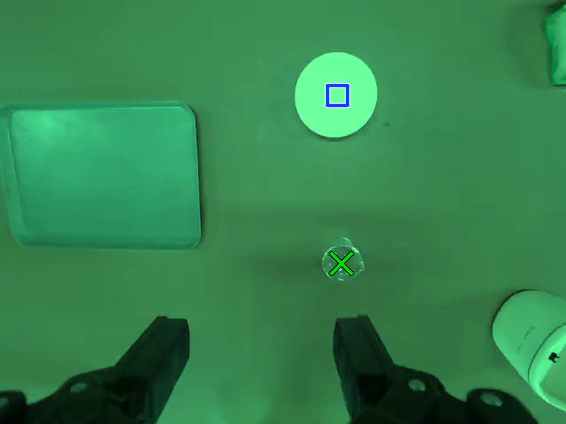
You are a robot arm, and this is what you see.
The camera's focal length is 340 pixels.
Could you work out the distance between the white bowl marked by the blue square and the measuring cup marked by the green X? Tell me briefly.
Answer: 275 millimetres
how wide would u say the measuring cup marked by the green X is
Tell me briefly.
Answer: Just about 71 millimetres.
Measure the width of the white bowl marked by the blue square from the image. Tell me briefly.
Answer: About 119 millimetres across.
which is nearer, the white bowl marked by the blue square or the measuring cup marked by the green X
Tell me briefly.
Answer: Going with the white bowl.
